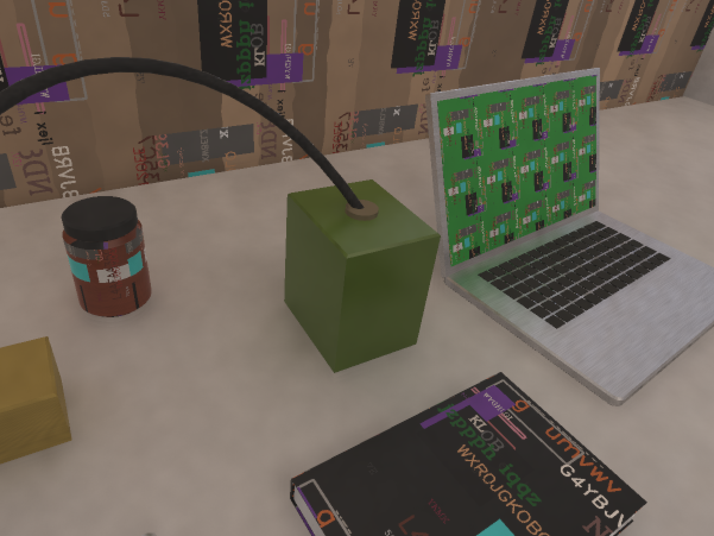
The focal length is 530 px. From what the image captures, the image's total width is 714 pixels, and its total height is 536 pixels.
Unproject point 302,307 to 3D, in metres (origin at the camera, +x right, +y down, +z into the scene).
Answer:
(-0.054, 0.039, 0.522)

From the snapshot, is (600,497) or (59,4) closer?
(600,497)

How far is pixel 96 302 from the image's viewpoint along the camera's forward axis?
0.503 metres

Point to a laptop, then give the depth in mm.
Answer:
(558, 237), 721 mm

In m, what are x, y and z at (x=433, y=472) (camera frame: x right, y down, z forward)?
(0.055, 0.149, 0.386)

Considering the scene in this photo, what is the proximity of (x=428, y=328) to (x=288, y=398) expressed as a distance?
173 mm

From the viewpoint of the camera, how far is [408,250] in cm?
44.6

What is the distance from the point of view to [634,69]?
1281 millimetres

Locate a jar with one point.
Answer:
(107, 256)

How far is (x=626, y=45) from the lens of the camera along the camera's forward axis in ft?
3.973

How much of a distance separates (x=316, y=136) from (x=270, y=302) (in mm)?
400

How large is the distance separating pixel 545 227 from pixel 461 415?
38.1 cm

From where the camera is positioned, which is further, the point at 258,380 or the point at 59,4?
the point at 59,4

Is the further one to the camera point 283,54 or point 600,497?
point 283,54

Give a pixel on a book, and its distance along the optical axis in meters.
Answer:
(467, 483), 0.382 meters

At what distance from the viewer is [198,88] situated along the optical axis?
28.49 inches

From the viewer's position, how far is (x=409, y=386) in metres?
0.487

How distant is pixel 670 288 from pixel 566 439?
32.8 cm

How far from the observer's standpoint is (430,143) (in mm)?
573

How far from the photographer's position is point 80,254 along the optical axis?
18.60 inches
